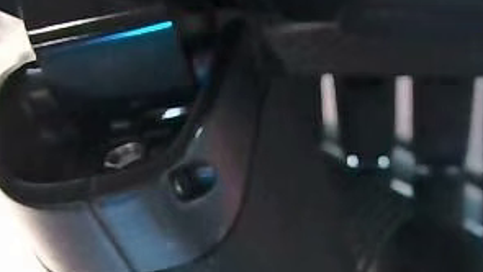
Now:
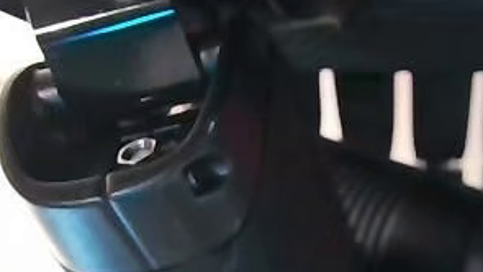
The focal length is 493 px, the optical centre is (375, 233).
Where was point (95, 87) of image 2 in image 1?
on the gripper
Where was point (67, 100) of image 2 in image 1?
on the gripper
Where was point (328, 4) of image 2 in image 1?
on the gripper
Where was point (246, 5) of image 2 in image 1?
on the gripper
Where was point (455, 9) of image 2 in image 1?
on the gripper
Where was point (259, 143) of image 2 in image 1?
on the gripper
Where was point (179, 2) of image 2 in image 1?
on the gripper
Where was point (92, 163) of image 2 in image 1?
on the gripper
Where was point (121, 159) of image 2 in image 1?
on the gripper
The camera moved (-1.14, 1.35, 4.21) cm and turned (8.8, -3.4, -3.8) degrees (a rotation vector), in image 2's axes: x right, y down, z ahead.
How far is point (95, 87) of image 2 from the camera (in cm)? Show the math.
Same point in image 1: it moves with the camera, so can't triangulate
Depth ~ 5.9 cm
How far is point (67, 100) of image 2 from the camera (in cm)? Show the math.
Same point in image 1: it moves with the camera, so can't triangulate
Depth ~ 6.0 cm
